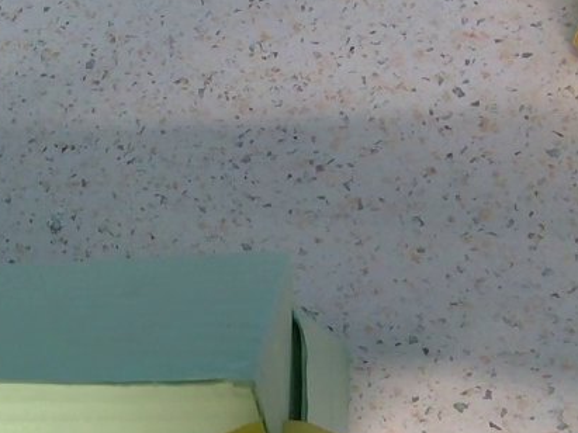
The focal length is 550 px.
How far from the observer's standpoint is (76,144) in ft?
0.760

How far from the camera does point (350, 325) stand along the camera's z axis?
0.194 metres

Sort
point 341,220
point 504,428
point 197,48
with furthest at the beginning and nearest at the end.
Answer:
point 197,48, point 341,220, point 504,428

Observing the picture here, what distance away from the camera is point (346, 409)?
0.177 m

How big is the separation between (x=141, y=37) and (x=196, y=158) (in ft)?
0.207

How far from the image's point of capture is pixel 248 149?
21.8cm

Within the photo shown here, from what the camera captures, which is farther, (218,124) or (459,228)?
(218,124)

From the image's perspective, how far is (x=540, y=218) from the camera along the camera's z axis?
0.193 m

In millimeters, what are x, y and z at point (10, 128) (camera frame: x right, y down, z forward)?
(-122, -38, 239)

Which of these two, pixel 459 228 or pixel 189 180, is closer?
pixel 459 228

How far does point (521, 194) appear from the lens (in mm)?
197

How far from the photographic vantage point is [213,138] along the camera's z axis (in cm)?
22.2

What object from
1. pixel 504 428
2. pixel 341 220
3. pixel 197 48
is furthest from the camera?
pixel 197 48

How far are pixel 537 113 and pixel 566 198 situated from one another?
33mm

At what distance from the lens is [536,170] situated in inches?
7.79

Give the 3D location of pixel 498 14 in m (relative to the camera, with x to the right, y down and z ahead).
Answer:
(0.080, -0.077, 0.216)

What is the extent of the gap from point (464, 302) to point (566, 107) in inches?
3.16

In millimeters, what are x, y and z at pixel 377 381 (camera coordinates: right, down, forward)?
(30, 57, 188)

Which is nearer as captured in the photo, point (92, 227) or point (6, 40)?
point (92, 227)

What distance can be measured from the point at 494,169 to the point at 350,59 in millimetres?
70

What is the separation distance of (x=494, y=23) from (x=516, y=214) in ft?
0.247

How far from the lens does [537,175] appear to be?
19.7 centimetres

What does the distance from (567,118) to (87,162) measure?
0.186 m
